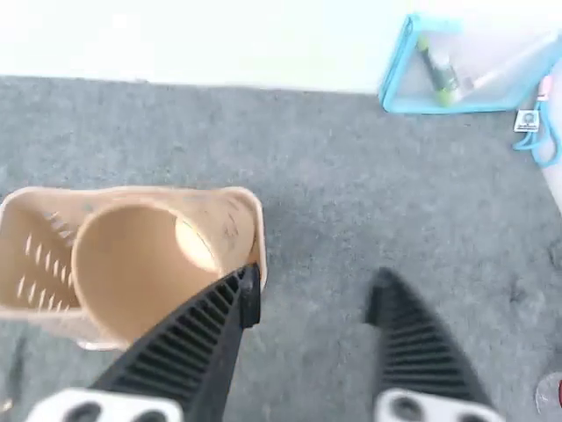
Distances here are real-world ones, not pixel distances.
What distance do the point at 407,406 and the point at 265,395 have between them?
29.8 cm

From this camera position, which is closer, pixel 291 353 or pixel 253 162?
pixel 291 353

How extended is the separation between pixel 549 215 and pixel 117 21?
53.5cm

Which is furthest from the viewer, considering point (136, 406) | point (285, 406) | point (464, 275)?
point (464, 275)

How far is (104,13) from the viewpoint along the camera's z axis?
410 mm

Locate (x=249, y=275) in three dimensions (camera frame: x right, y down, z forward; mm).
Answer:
(-9, 21, 122)

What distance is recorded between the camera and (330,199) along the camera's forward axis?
44.7 cm

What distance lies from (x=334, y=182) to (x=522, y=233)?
0.735ft

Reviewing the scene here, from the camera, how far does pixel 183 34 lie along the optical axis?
44.0cm

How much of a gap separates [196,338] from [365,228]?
358mm

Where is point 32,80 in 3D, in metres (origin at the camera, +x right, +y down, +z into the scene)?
(-0.286, -0.147, 0.466)

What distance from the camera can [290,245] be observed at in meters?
0.413

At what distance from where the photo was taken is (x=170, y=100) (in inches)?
18.90

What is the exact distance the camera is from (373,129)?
50.2 cm

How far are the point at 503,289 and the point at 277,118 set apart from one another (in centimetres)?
31.6

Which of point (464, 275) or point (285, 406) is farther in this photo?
point (464, 275)

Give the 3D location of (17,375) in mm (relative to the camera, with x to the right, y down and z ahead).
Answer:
(-213, 138, 326)

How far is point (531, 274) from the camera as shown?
0.437 m

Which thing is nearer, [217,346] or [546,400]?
[217,346]

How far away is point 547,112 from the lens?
0.501m

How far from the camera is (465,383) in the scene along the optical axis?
0.084m

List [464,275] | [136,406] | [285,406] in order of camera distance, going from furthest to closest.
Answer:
[464,275] > [285,406] > [136,406]

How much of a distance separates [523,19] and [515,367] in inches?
14.48
